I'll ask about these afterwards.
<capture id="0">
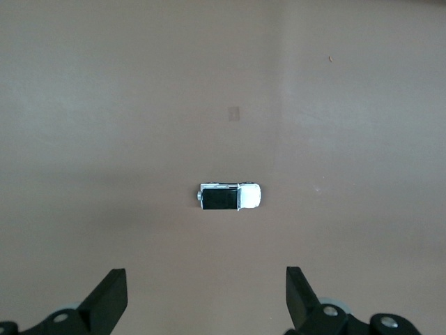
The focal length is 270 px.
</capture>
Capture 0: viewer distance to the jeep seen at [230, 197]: 543 mm.
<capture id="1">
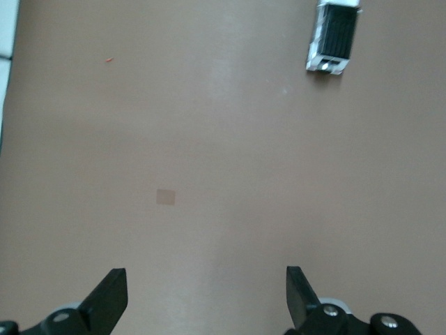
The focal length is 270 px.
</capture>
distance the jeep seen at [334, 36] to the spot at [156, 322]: 505 mm.
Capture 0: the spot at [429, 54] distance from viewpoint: 555 mm.
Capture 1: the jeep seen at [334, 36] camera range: 364 mm.
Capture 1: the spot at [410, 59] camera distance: 393 mm.
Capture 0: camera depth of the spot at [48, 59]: 542 mm.
